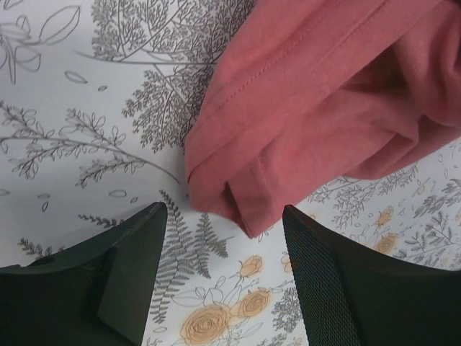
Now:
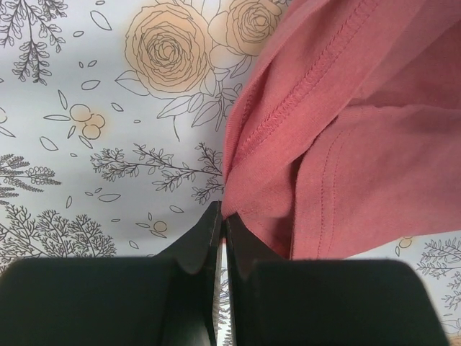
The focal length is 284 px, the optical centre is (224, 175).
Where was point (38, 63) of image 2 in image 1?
out of view
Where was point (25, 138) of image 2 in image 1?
out of view
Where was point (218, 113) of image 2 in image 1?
[6, 59]
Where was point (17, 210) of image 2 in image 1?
out of view
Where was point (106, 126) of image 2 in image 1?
out of view
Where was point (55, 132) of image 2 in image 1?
out of view
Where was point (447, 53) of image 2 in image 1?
out of view
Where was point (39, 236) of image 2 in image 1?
out of view
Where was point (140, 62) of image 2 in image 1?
out of view
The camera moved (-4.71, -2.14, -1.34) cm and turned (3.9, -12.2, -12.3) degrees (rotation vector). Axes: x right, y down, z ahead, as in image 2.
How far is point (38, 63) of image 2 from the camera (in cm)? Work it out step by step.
In image 1: out of view, so can't triangulate
Estimated depth: about 12.3 cm
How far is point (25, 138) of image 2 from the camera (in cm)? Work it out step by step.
In image 1: out of view, so can't triangulate
Estimated depth: about 13.4 cm
